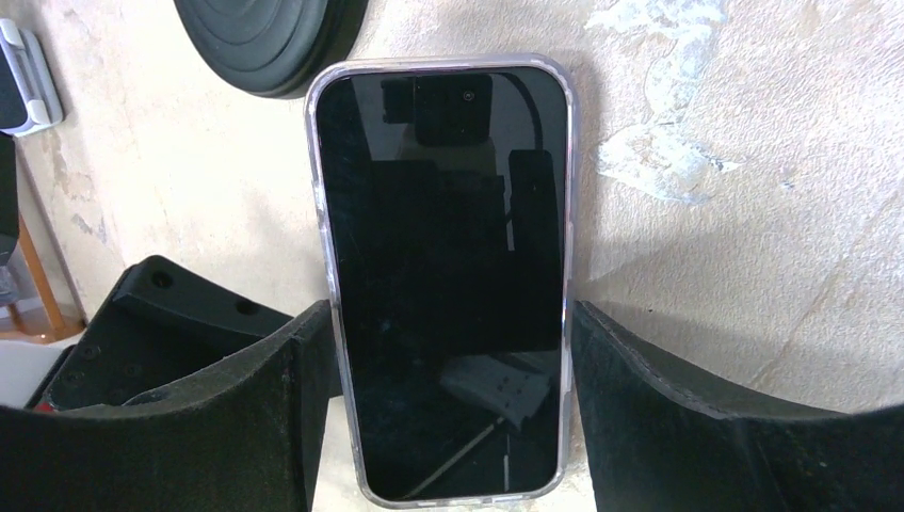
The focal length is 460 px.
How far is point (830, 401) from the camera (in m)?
0.122
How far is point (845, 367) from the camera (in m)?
0.118
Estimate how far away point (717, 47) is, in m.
0.113
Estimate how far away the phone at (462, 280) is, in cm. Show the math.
True size ≈ 7.3 cm
Opposite edges: (329, 286), (571, 276)
Size in pixels = √((571 - 329)² + (286 - 276)²) = 242 px
Distance = focal length · true size / size in pixels = 460 · 7.3 / 242 = 13.9 cm
